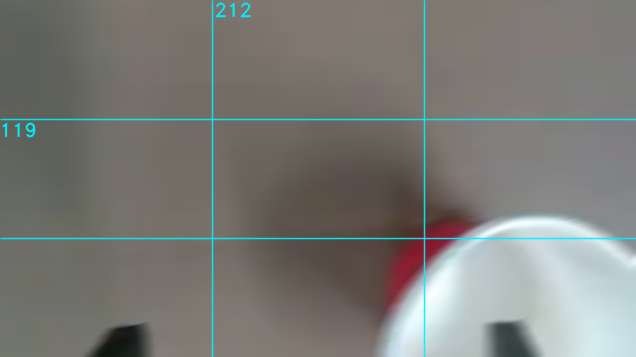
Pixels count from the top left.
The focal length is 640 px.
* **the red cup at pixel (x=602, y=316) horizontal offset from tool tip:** Right by 83 millimeters.
